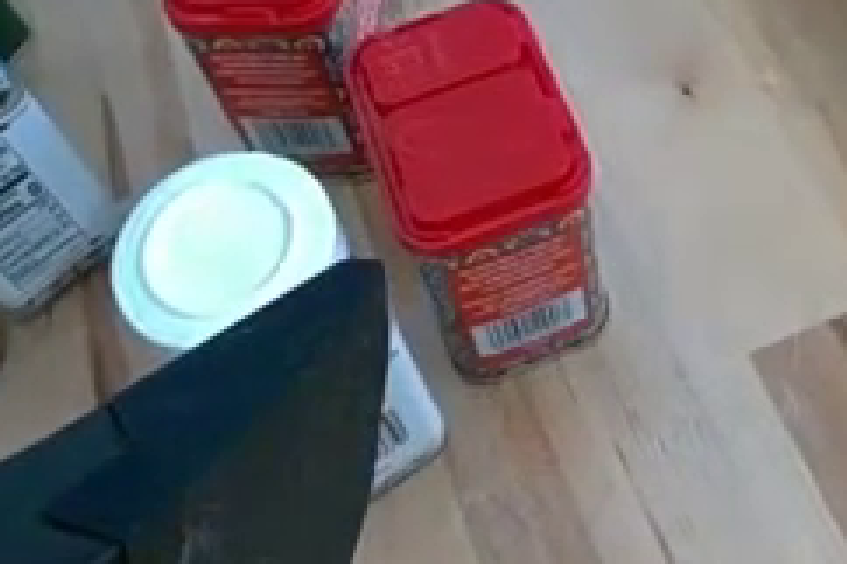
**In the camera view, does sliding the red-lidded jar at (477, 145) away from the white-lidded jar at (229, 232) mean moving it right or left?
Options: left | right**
right

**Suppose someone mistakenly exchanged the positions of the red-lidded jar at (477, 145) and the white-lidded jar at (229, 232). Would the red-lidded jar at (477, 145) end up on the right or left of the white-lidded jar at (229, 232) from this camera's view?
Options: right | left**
left

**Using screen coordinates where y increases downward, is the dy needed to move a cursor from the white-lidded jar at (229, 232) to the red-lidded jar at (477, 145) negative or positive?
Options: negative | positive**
negative

